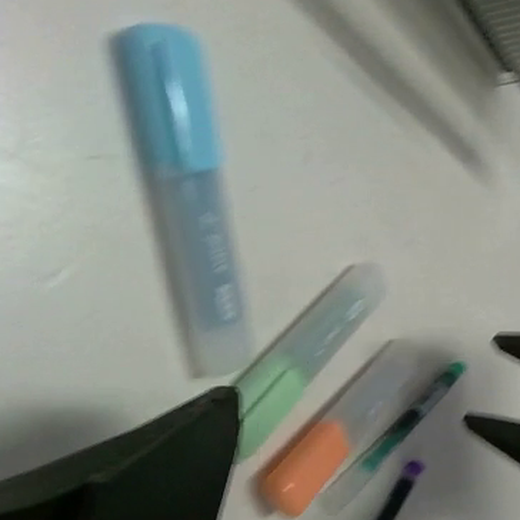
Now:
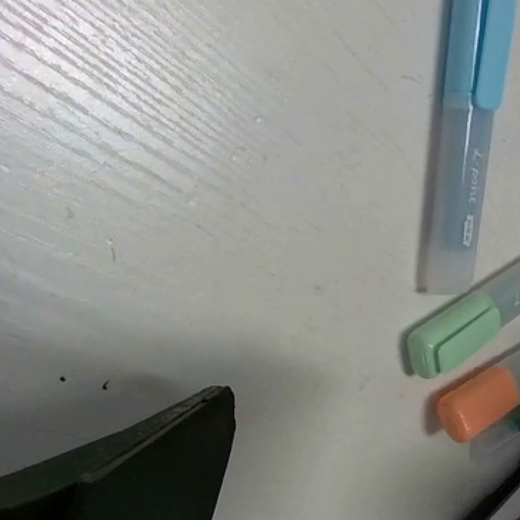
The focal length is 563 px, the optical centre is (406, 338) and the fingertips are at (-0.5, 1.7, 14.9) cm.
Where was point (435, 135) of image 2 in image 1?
[154, 205]
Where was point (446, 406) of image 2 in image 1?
[273, 484]
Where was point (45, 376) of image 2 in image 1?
out of view
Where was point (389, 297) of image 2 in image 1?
[161, 395]
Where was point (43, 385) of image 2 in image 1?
out of view
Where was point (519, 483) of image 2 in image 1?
[393, 517]
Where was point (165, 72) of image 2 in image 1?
out of view
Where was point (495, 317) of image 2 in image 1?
[294, 378]
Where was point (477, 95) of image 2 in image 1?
[188, 158]
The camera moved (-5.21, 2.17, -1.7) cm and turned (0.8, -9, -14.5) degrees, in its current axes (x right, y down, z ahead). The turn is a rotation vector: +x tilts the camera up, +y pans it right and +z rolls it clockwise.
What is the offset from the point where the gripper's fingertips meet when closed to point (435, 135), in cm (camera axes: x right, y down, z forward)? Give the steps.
Match in image 1: (154, 205)
Lens distortion: small
Corrected for the turn = (154, 205) rotated by (-0.8, 9, 14.5) degrees = (291, 175)
Disparity in x = 291 − 435 = -144 px
Pixels from centre = 291 − 406 = -115 px
Depth = (focal length × move right − pixels from centre × move ahead) / disparity = (563 × (-5.21) − (-115) × (-1.7)) / (-144) = (-2933.23 − 195.5) / (-144) = -3128.73 / (-144) = 21.7 cm
Right of the camera = (x − centre x) × depth / focal length = (435 − 406) × 21.7 / 563 = 1.1 cm
Down from the camera = (y − centre y) × depth / focal length = (135 − 338) × 21.7 / 563 = -7.8 cm
From the fingertips = (right, down, depth) − fingertips = (1.1, -7.8, 21.7) − (-0.5, 1.7, 14.9) = (1.6, -9.5, 6.8) cm
Between the fingers? no
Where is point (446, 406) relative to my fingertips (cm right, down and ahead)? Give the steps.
Match in image 1: (273, 484)
Lens distortion: small
Corrected for the turn = (273, 484) rotated by (-0.8, 9, 14.5) degrees = (330, 462)
Disparity in x = 330 − 446 = -116 px
Pixels from centre = 330 − 406 = -76 px
Depth = (focal length × move right − pixels from centre × move ahead) / disparity = (563 × (-5.21) − (-76) × (-1.7)) / (-116) = (-2933.23 − 129.2) / (-116) = -3062.43 / (-116) = 26.4 cm
Right of the camera = (x − centre x) × depth / focal length = (446 − 406) × 26.4 / 563 = 1.9 cm
Down from the camera = (y − centre y) × depth / focal length = (406 − 338) × 26.4 / 563 = 3.2 cm
From the fingertips = (right, down, depth) − fingertips = (1.9, 3.2, 26.4) − (-0.5, 1.7, 14.9) = (2.4, 1.5, 11.5) cm
Between the fingers? no
